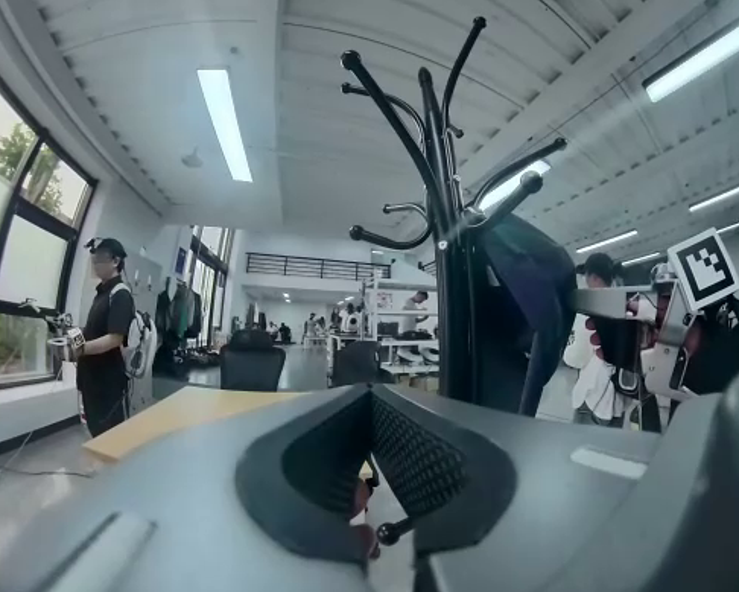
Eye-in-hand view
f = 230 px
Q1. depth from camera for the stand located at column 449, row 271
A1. 0.9 ft.

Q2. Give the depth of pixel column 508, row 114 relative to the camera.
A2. 4.5 ft.

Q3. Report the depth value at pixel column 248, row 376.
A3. 5.0 ft.

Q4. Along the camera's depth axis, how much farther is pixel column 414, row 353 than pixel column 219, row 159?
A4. 4.9 ft.

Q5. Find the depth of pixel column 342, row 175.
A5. 7.6 ft.

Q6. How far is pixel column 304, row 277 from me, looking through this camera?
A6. 13.7 ft.

